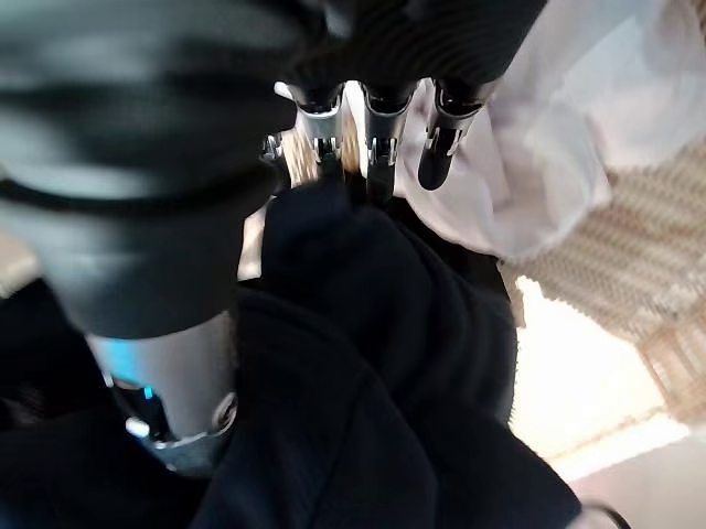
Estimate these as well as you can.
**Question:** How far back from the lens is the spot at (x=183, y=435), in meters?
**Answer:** 0.083

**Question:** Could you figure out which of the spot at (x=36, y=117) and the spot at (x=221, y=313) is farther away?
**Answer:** spot at (x=221, y=313)

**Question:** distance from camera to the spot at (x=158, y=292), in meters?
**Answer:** 0.061

